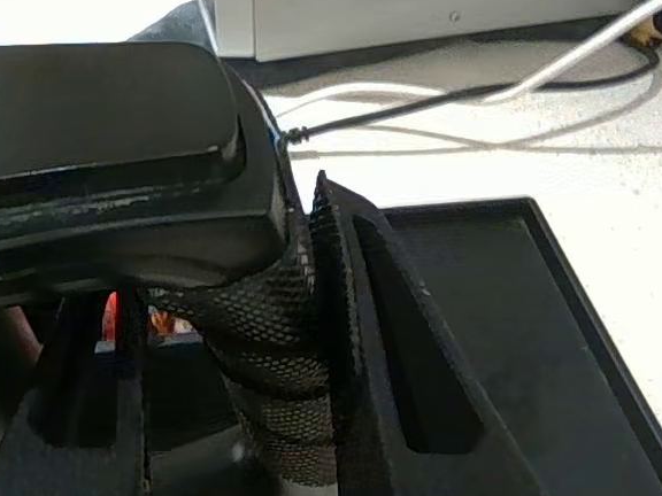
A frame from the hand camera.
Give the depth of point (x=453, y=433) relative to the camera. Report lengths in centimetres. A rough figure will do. 9 centimetres
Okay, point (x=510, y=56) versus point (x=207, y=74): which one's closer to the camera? Point (x=207, y=74)
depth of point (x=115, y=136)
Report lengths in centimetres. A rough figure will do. 8 centimetres
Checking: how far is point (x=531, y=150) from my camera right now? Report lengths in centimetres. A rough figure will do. 55 centimetres
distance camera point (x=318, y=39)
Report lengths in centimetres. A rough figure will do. 59 centimetres
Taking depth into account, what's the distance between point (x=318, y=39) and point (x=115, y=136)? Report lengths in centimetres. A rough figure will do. 53 centimetres
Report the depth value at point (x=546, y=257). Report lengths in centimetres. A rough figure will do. 47 centimetres
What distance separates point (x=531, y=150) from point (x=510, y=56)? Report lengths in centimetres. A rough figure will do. 12 centimetres
